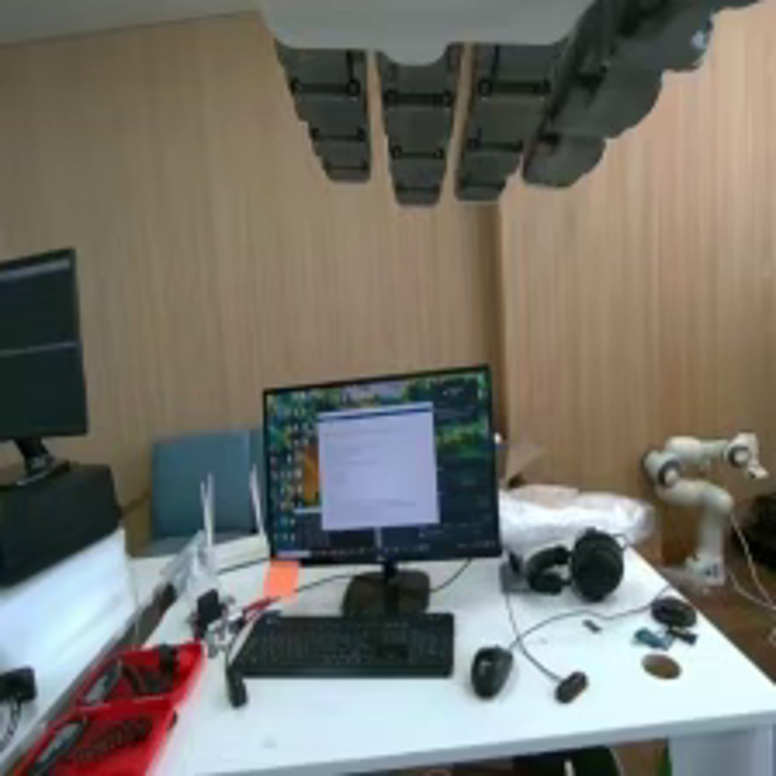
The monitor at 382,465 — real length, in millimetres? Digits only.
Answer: 530
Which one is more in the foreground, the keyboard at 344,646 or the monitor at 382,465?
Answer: keyboard
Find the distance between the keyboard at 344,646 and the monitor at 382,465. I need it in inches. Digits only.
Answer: 11.9
